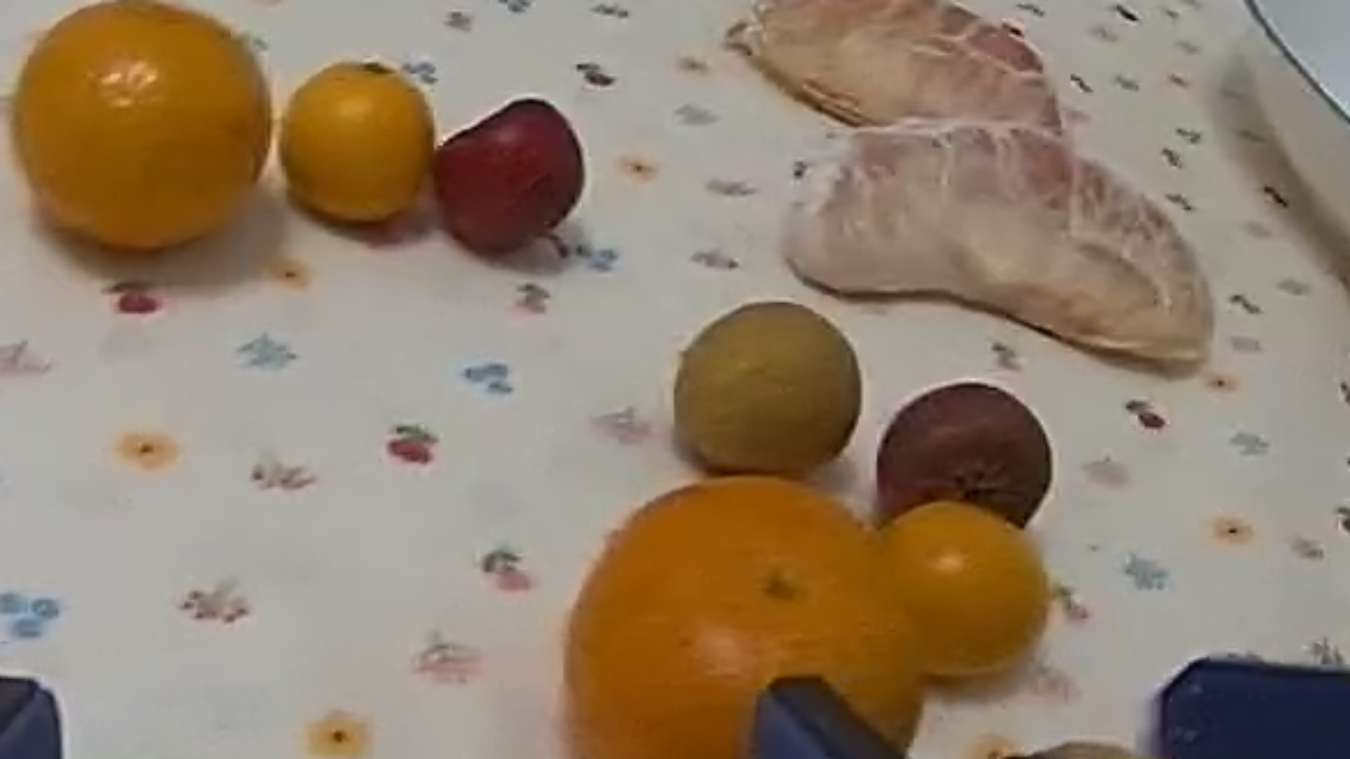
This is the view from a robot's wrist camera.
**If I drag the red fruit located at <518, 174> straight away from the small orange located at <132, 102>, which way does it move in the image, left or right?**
right

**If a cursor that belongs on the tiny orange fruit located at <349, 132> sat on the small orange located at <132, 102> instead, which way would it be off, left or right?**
left

